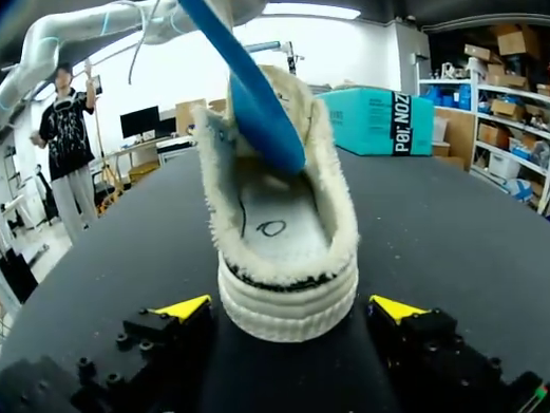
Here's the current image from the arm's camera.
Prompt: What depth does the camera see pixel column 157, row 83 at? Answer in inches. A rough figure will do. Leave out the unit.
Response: 103

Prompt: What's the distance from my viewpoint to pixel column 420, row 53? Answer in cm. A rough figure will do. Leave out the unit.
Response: 251

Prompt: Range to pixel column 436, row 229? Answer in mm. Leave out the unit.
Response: 165

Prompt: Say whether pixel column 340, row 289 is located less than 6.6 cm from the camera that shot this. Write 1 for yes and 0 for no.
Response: 0

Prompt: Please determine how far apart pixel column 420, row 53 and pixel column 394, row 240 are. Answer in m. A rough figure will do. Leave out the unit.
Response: 4.29

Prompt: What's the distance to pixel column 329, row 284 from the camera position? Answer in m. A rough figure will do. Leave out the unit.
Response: 0.08

